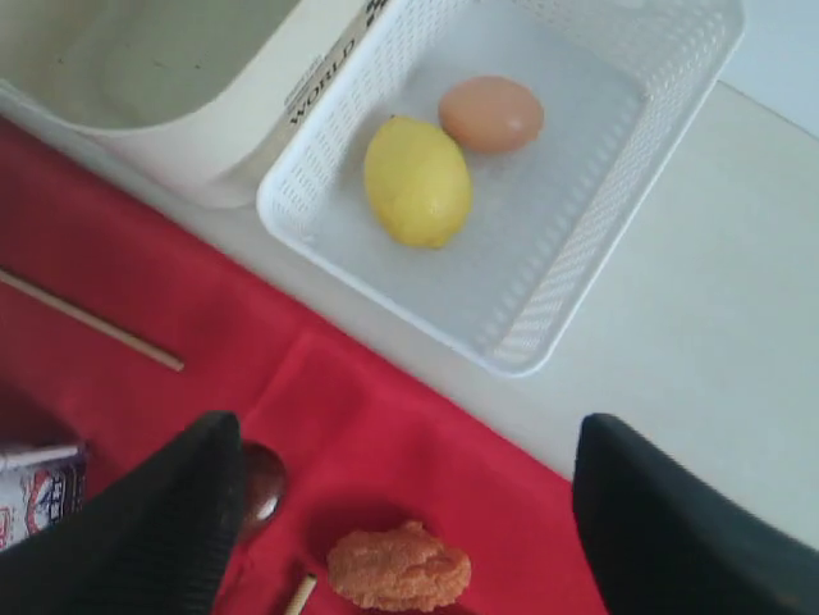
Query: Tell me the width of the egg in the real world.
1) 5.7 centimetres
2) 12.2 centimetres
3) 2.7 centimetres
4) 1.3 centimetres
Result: 1
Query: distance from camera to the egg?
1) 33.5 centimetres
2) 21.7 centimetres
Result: 1
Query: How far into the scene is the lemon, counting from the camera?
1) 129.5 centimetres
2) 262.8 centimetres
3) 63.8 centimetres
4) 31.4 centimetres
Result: 4
